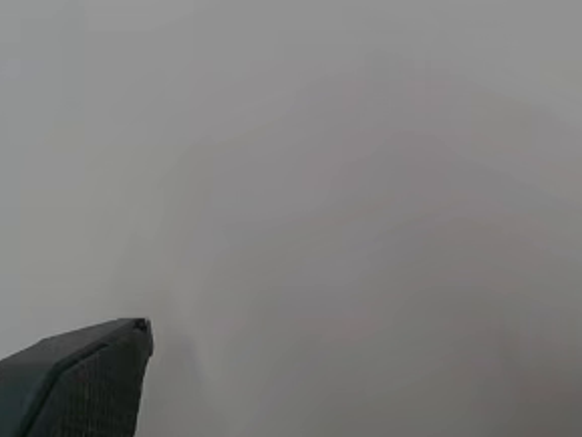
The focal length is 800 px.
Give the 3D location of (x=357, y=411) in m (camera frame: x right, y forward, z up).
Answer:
(0.009, 0.101, -0.025)

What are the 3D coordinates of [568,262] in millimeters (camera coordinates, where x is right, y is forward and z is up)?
(39, 110, -6)

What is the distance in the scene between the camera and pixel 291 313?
0.11 meters

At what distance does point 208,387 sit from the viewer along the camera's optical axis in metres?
0.11

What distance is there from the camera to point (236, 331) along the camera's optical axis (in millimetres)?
110

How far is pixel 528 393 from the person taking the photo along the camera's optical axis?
99 mm

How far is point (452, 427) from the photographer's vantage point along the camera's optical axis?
98 millimetres

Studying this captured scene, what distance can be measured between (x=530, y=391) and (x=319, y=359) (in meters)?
0.03

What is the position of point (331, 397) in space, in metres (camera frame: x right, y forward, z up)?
(0.005, 0.103, -0.024)

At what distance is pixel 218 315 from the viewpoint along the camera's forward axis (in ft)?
0.37

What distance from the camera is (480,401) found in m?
0.10

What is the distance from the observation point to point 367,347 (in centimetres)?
10.6

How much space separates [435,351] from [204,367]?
0.03m

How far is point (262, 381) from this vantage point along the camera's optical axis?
0.346ft
